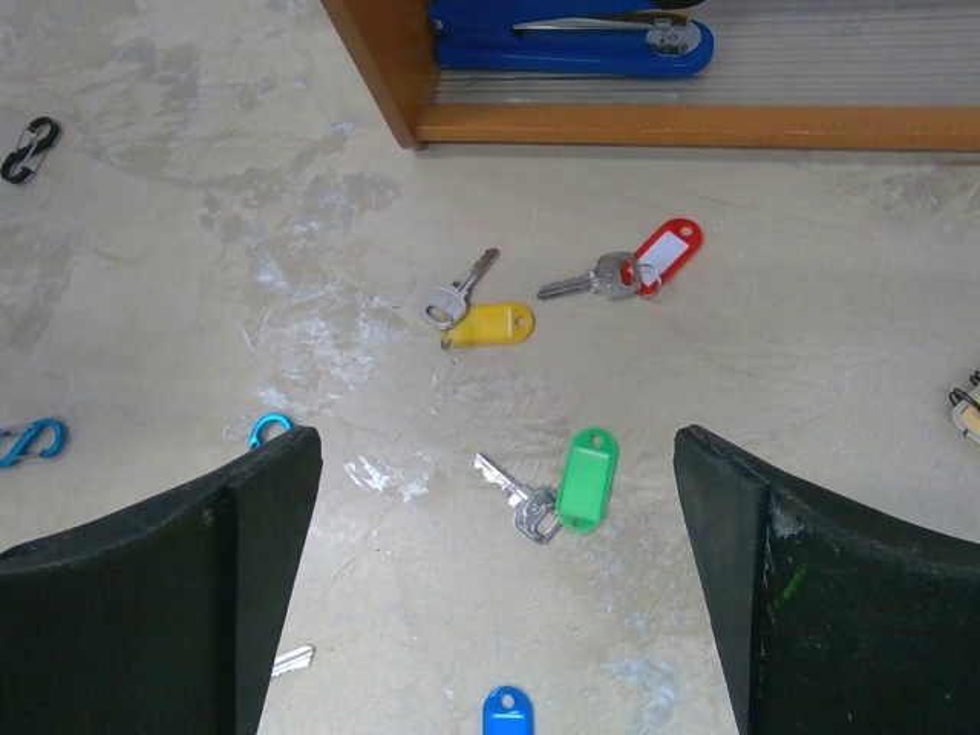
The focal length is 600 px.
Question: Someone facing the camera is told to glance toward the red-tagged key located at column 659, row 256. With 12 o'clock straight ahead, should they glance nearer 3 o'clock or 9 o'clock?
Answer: 9 o'clock

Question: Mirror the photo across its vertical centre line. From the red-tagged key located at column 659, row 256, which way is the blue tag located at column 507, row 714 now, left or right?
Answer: right

